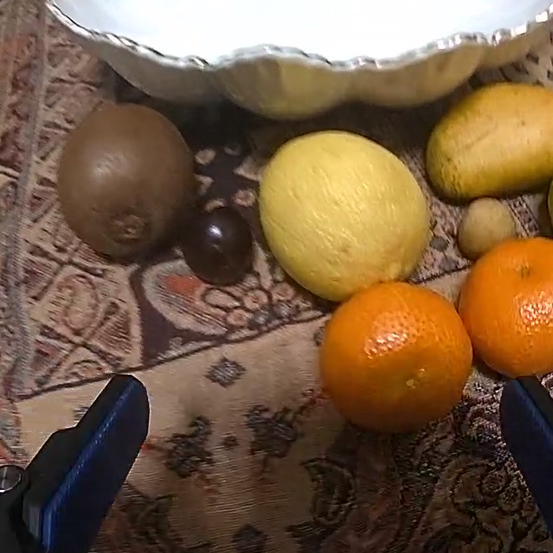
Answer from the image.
If paper is unrolled rightward across the image from beyond both, which of the kiwi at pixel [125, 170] or the lemon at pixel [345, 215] vanishes under it first?
The kiwi
In image coordinates where x increases rightward, what sign, positive or negative, does the horizontal displacement from the kiwi to the dark round fruit at pixel [218, 248] have?
Positive
Which way would a fan aimed from the dark round fruit at pixel [218, 248] at the lemon push the air, right or left as seen by the camera?
Right
